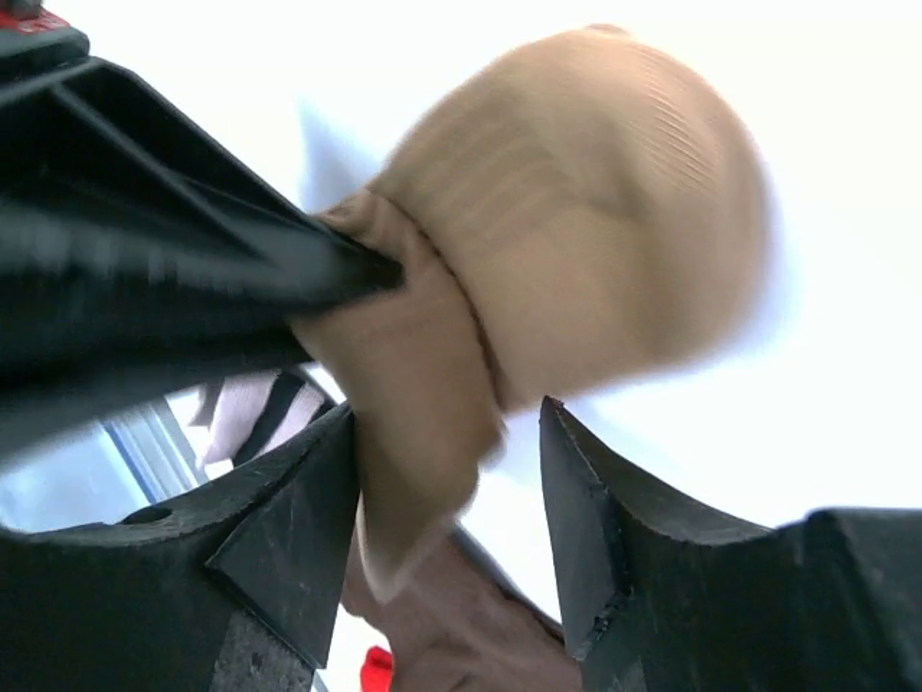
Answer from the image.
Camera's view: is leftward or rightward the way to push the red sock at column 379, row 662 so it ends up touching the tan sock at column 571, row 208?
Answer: rightward
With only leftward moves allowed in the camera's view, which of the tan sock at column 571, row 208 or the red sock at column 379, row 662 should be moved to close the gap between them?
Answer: the tan sock
